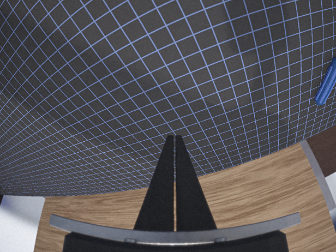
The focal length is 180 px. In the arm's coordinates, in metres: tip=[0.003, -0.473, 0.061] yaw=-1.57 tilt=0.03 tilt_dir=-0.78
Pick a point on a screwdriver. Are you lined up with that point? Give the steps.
Screwdriver: pixel (335, 65)
Where the gripper would land: (172, 88)
Gap right in the picture ≈ 0.148 m
Gap up in the picture ≈ 0.034 m
Picture right, in the arm's axes = (cos(yaw), sin(yaw)) = (cos(-1.57), sin(-1.57)) = (0.001, -1.000)
Picture up, in the arm's axes = (-sin(yaw), cos(yaw)) = (1.000, 0.001)
Move = gap right × picture right + gap up × picture up = 0.148 × (0.001, -1.000) + 0.034 × (1.000, 0.001) = (0.034, -0.148) m
Target = tip + move = (0.003, -0.473) + (0.034, -0.148) = (0.037, -0.621) m
Distance to move = √(0.034² + (-0.148)²) = 0.152 m
Lined up (within 0.02 m)? 0.152 ≥ 0.02, so no
